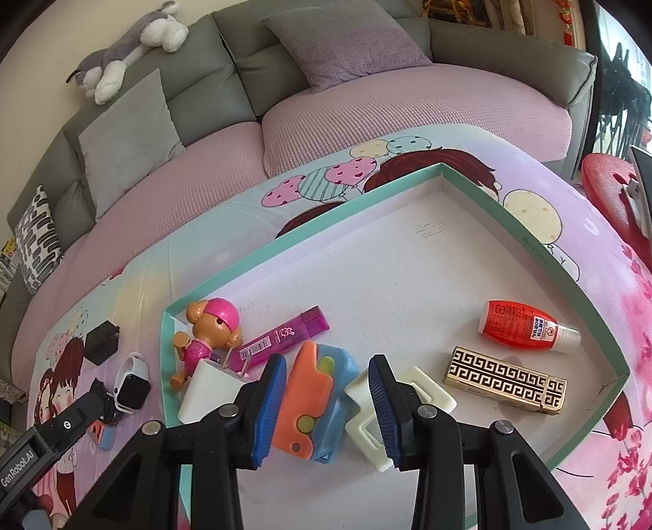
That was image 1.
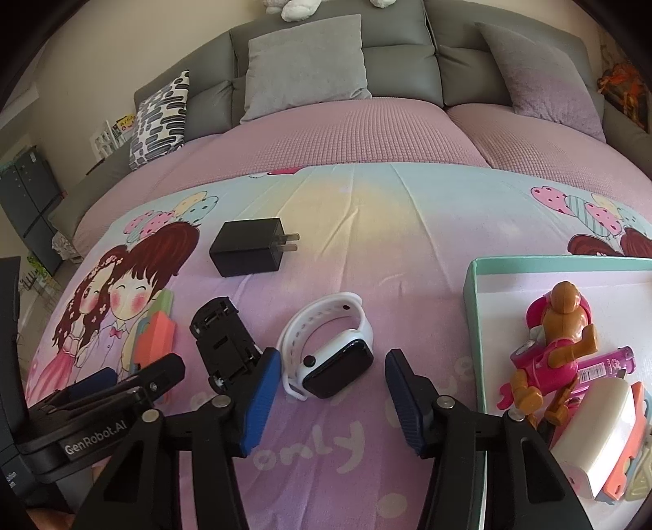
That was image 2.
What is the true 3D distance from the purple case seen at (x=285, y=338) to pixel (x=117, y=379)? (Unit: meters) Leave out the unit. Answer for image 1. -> 0.207
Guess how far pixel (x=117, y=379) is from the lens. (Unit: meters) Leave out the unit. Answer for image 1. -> 0.198
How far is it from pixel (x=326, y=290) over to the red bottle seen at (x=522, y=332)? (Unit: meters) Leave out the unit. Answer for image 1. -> 0.144
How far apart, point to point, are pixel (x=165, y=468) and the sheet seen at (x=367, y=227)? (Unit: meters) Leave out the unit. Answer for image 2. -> 0.197
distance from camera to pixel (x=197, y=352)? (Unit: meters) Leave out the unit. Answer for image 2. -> 0.157
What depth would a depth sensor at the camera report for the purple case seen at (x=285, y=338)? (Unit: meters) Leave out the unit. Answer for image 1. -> 0.176
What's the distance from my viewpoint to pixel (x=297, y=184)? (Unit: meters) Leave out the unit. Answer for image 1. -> 0.318
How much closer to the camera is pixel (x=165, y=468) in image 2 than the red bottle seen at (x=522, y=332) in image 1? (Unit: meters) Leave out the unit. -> 0.075
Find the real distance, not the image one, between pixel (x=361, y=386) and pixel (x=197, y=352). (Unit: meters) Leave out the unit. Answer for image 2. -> 0.115
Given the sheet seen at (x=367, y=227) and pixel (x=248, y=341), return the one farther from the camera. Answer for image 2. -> sheet seen at (x=367, y=227)
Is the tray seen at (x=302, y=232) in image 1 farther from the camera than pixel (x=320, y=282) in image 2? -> Yes
